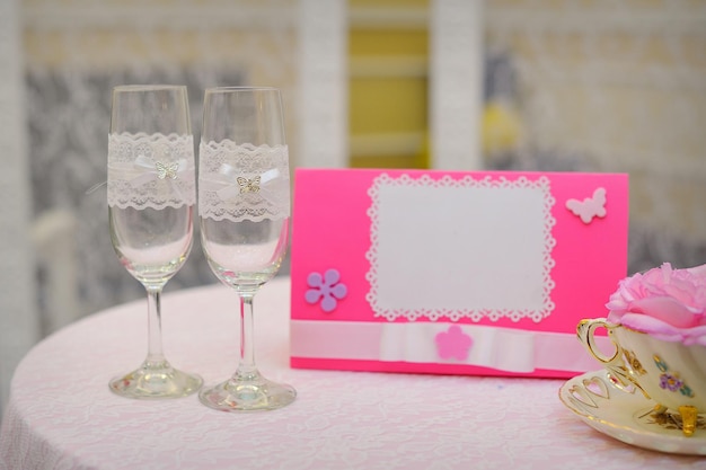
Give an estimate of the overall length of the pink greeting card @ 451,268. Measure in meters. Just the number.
0.236
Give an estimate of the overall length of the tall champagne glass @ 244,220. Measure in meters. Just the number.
0.209
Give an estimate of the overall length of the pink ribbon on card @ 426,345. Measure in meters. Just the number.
0.221
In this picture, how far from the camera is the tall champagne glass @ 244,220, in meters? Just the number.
0.913
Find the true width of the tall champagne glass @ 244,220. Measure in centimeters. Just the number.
5.7
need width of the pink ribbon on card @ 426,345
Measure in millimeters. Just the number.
28
